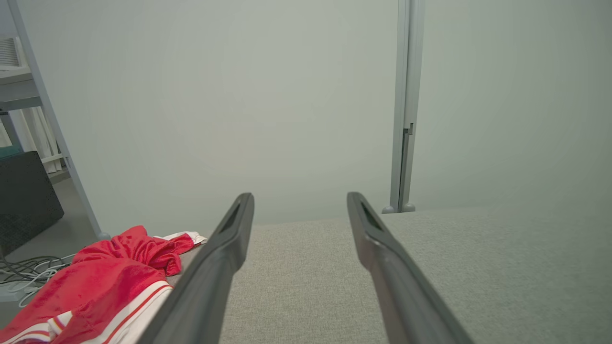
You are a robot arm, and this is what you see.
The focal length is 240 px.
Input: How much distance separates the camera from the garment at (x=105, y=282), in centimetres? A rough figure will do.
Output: 24 cm
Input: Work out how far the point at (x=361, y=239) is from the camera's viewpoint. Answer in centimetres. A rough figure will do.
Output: 8 cm
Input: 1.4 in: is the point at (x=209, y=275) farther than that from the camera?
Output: yep
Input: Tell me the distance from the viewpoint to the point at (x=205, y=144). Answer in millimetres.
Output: 673 mm
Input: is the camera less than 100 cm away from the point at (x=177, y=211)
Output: yep
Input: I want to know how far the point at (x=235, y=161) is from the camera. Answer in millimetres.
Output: 694 mm
